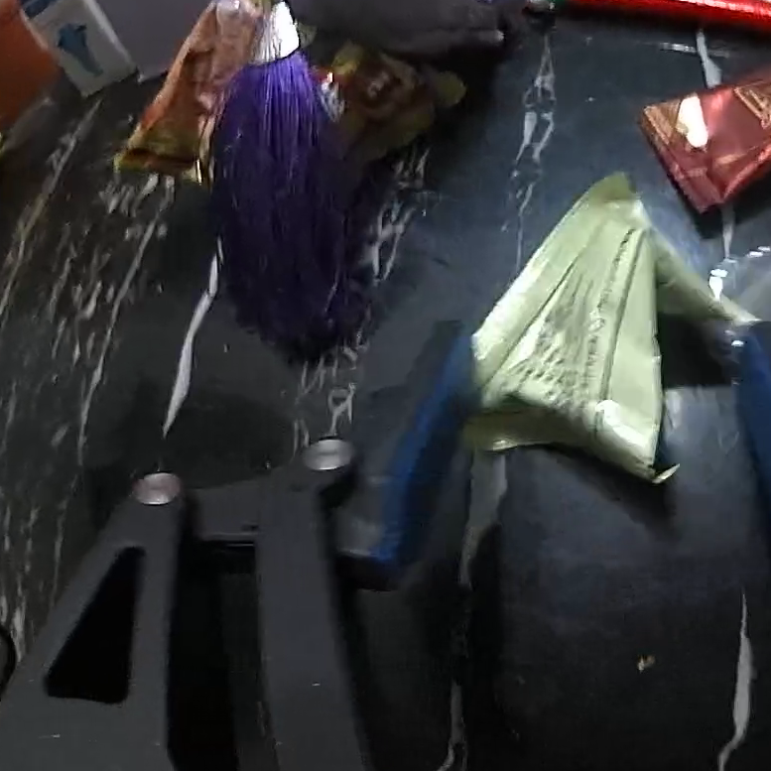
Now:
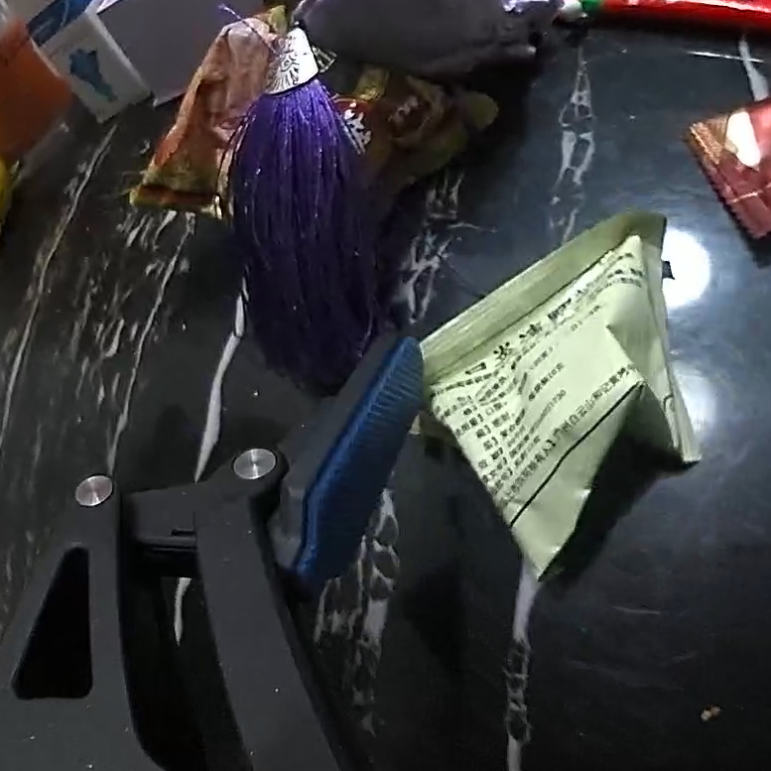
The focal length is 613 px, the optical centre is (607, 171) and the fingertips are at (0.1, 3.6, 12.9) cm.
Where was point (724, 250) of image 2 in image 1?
[670, 222]
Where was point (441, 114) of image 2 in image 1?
[411, 90]
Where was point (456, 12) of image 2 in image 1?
out of view
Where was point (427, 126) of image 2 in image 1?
[397, 101]
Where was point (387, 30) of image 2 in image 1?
[368, 9]
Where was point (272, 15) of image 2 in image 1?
out of view
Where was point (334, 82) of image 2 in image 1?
[315, 55]
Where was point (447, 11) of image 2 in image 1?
out of view
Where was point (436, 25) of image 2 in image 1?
[412, 7]
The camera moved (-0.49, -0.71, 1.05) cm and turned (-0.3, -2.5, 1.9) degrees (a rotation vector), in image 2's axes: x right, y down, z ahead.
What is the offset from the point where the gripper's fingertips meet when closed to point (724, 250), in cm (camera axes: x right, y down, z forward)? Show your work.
Match in image 1: (670, 222)
Lens distortion: small
Without the rotation = (670, 222) rotated by (0.3, 2.5, -1.9) degrees = (699, 216)
Parallax in y = 216 − 250 = -34 px
Pixels from centre = 216 − 171 = 45 px
Depth = (focal length × move down − pixels from centre × move ahead) / parallax = (613 × (-0.71) − 45 × 1.05) / (-34) = (-435.23 − 47.25) / (-34) = -482.48 / (-34) = 14.2 cm
Right of the camera = (x − centre x) × depth / focal length = (724 − 607) × 14.2 / 613 = 2.7 cm
Down from the camera = (y − centre y) × depth / focal length = (250 − 171) × 14.2 / 613 = 1.8 cm
From the fingertips = (right, down, depth) − fingertips = (2.7, 1.8, 14.2) − (0.1, 3.6, 12.9) = (2.6, -1.8, 1.3) cm
Between the fingers? no
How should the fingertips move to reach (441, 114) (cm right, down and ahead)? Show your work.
Match in image 1: (411, 90)
Lens distortion: too large to triangulate
Estimated depth ≈ 16.5 cm
Right of the camera = (x − centre x) × depth / focal length = (441 − 607) × 16.5 / 613 = -4.5 cm
Down from the camera = (y − centre y) × depth / focal length = (114 − 171) × 16.5 / 613 = -1.5 cm
From the fingertips = (right, down, depth) − fingertips = (-4.5, -1.5, 16.5) − (0.1, 3.6, 12.9) = (-4.6, -5.1, 3.6) cm
Between the fingers? no
